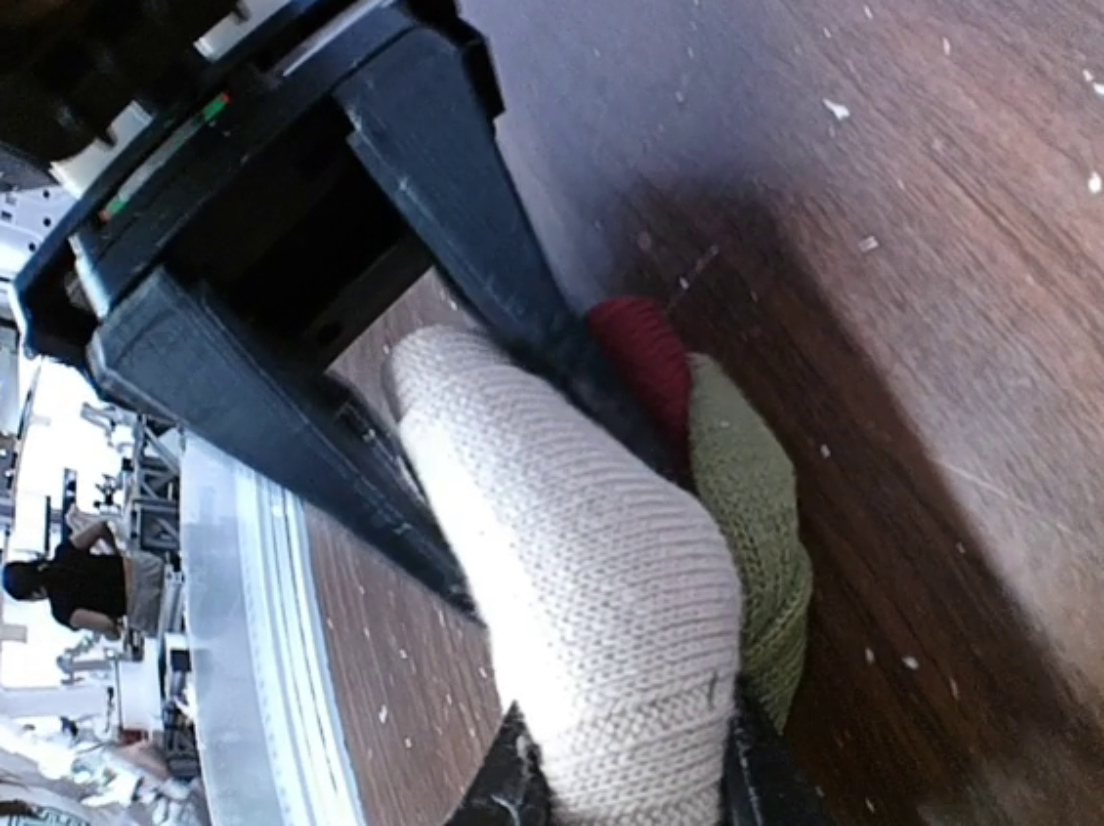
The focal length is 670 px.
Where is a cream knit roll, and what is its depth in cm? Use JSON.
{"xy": [600, 571], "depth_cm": 7.1}
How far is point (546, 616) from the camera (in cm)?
7.0
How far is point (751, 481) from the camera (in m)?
0.101
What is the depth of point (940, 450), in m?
0.088
